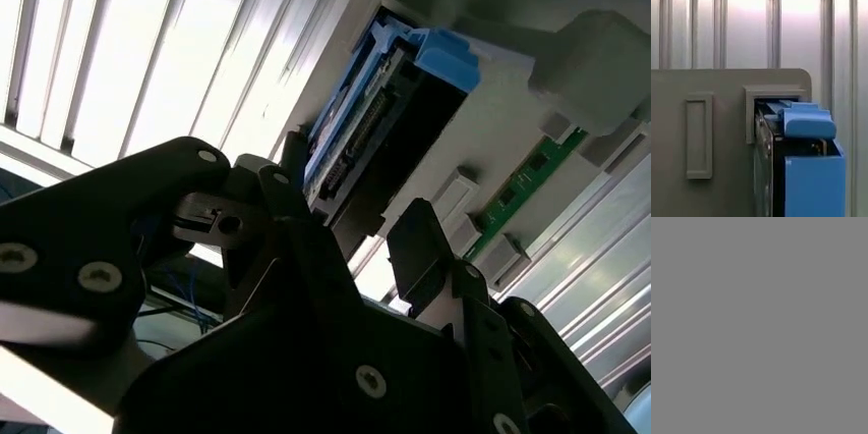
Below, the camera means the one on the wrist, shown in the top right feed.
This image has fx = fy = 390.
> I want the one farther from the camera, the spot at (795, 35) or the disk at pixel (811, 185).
spot at (795, 35)
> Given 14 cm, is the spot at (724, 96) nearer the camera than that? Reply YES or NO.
NO
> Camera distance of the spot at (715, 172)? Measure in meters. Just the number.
0.280
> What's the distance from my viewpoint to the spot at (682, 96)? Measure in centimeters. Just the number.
27.5
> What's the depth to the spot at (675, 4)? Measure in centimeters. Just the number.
27.8
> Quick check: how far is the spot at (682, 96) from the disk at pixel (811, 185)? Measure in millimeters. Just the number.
165
